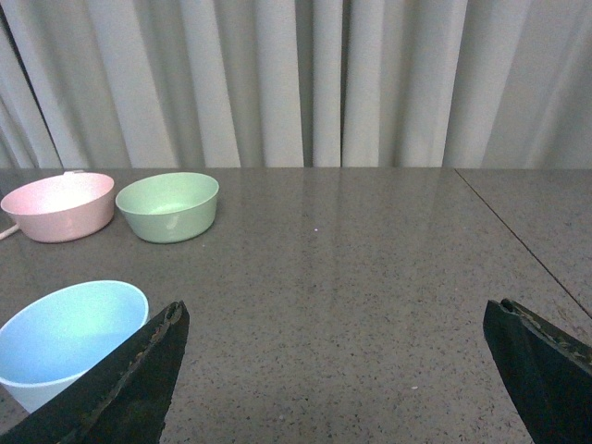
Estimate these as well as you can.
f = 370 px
Q: Is the separation between the green bowl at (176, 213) and the tool tip below 20 centimeters?
Options: Yes | No
A: No
Q: What lateral correction lines the TCP up with the light blue cup?
Options: 15.9 centimeters to the right | 15.9 centimeters to the left
A: 15.9 centimeters to the left
Q: I want to point straight at the light blue cup. In my camera view, up or down?
Options: up | down
A: down
Q: What's the approach-axis offset to the light blue cup from the fingertips?
Options: 15.3 centimeters | 9.0 centimeters
A: 9.0 centimeters
